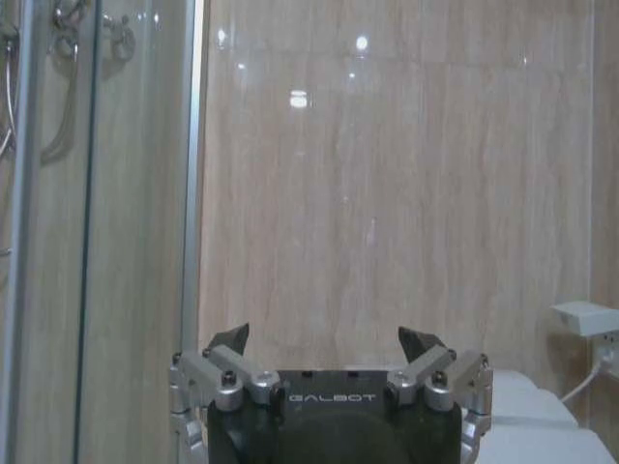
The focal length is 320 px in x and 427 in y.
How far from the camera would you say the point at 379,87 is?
84.9 cm

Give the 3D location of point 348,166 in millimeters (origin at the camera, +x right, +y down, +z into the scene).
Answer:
(104, -136, 835)

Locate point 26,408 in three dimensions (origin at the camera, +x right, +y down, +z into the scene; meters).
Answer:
(-0.320, 0.148, 0.356)

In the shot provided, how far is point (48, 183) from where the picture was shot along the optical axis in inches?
14.70

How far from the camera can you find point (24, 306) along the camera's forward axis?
34.9cm

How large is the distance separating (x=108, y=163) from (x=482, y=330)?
0.871 metres

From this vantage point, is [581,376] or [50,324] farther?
[581,376]

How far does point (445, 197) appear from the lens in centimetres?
84.1

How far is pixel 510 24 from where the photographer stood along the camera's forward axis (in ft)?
2.834

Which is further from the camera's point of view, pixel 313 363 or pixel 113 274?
pixel 313 363

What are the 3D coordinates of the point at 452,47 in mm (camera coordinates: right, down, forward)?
(395, -388, 857)

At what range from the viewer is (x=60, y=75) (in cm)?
40.2

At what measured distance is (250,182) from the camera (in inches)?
32.36

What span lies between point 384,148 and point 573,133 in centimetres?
53.1

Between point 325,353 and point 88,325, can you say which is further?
point 325,353

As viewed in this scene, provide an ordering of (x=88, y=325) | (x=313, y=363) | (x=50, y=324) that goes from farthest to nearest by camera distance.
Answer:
(x=313, y=363) → (x=88, y=325) → (x=50, y=324)

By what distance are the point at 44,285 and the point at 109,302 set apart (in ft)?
0.414

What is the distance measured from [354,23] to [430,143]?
321 mm

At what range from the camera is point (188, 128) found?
0.779 meters

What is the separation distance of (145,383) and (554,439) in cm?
72.2

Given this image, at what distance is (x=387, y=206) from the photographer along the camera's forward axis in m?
0.831

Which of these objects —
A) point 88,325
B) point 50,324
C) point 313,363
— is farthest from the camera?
point 313,363

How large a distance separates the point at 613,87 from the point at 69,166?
119.0 centimetres
